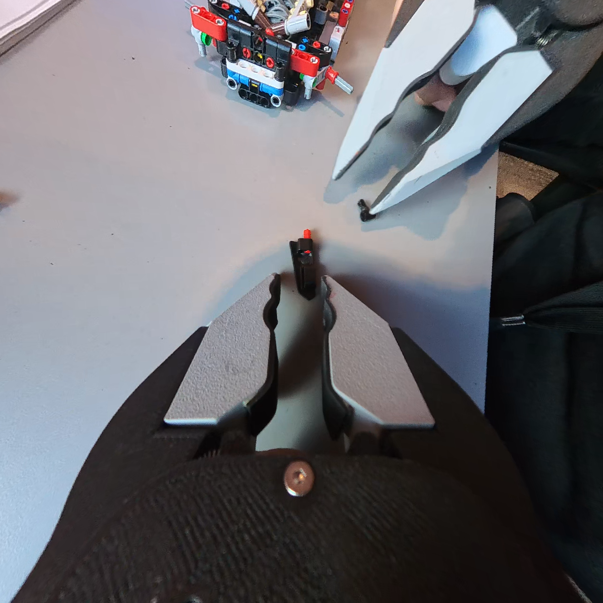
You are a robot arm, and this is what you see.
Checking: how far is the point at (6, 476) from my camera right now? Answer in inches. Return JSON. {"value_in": 4.3}
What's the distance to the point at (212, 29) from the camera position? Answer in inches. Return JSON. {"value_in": 6.4}
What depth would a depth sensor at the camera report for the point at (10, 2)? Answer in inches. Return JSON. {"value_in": 6.5}
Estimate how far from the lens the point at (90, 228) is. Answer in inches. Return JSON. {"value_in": 5.6}
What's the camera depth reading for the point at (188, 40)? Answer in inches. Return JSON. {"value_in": 7.4}
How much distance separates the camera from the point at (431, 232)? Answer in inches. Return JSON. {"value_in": 7.4}
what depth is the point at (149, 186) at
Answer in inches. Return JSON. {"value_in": 6.1}
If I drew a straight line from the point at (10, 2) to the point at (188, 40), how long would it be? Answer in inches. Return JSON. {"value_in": 4.2}
